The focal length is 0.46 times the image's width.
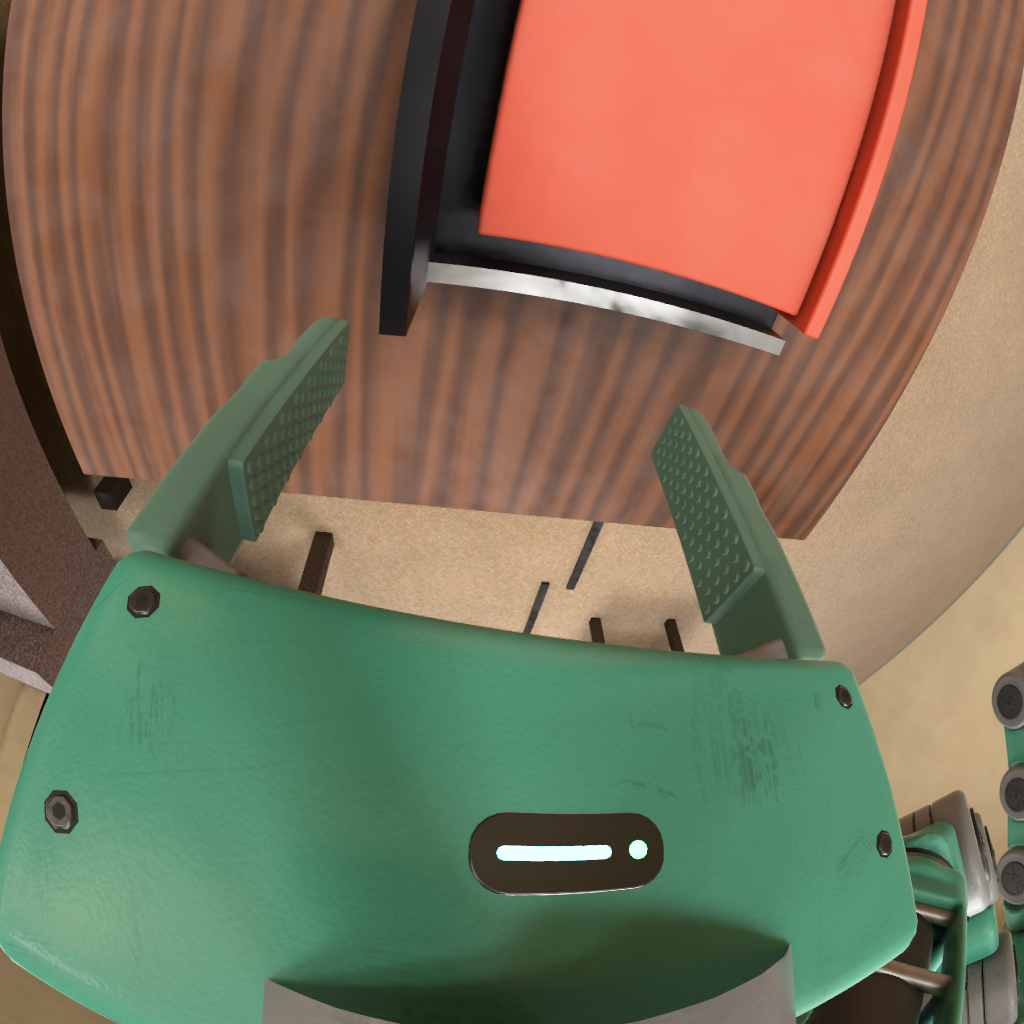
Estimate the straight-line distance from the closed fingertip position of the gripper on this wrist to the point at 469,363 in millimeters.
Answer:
143

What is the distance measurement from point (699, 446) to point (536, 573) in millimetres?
1564

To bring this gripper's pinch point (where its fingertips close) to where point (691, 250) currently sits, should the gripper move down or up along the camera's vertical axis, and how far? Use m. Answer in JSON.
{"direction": "up", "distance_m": 0.068}

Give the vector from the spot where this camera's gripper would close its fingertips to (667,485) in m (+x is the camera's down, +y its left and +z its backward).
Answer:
(0.030, -0.048, 0.000)

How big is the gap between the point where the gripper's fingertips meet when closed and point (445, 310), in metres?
0.14

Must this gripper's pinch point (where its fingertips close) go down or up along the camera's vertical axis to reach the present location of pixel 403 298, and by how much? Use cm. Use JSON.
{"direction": "up", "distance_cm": 3.5}

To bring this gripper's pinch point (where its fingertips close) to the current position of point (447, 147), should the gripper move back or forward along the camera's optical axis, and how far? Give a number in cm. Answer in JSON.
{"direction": "forward", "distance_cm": 3.1}

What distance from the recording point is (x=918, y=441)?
50.84 inches

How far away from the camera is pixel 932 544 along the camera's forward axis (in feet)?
5.78

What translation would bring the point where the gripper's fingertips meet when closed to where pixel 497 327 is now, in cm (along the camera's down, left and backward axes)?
(-6.8, 0.9, -11.5)

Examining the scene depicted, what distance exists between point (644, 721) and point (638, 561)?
66.03 inches

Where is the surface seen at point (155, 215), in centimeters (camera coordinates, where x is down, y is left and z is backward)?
(-17.3, 20.8, -17.8)

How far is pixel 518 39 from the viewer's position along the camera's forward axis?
0.10 meters

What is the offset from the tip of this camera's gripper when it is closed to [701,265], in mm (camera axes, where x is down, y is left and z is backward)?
(-64, -78, -23)

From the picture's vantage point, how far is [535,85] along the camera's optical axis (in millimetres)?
115

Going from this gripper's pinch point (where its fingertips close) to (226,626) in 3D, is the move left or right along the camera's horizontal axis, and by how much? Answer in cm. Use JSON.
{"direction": "left", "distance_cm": 3.0}

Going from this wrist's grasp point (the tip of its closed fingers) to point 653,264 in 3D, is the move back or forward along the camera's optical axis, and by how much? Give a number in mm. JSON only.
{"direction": "forward", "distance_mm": 24}

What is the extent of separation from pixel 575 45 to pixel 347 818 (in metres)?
0.20

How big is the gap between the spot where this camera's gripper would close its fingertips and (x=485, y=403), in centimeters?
15.5

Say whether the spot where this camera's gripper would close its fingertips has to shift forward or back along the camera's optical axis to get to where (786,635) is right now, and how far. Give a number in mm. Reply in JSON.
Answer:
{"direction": "back", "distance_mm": 59}
